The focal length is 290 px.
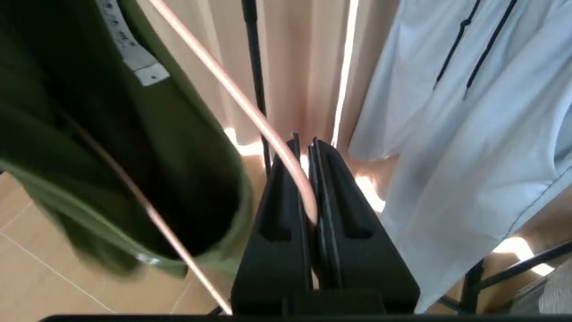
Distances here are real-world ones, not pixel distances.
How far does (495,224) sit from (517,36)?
8.64 inches

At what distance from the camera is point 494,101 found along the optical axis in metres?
0.323

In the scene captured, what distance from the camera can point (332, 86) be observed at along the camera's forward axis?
79.4 cm

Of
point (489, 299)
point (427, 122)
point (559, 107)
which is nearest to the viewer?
point (559, 107)

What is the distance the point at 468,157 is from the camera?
1.197 ft

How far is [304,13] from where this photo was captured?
2.151 ft

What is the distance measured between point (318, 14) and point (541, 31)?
45.8cm

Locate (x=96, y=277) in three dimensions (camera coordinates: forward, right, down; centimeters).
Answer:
(104.6, -68.2, 42.2)

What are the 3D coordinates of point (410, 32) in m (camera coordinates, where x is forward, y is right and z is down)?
(0.517, 0.227, -0.231)

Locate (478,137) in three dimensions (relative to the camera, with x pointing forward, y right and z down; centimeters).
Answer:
(34.7, 23.5, -2.9)

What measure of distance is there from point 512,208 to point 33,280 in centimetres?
144.5

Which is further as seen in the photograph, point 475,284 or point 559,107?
point 475,284

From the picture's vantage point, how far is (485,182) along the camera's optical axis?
0.346 meters

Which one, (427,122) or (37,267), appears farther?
(37,267)

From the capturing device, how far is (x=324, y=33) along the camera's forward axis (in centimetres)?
67.6

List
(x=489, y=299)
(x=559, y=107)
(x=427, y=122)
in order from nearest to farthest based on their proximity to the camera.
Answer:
(x=559, y=107)
(x=427, y=122)
(x=489, y=299)

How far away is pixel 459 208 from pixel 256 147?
935 millimetres

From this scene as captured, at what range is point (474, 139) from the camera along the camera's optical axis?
353 mm

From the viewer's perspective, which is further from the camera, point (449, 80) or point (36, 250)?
point (36, 250)

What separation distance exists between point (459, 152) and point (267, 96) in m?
0.685

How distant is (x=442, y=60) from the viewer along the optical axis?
17.40 inches

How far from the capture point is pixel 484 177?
1.133 feet

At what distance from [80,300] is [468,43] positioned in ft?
4.313
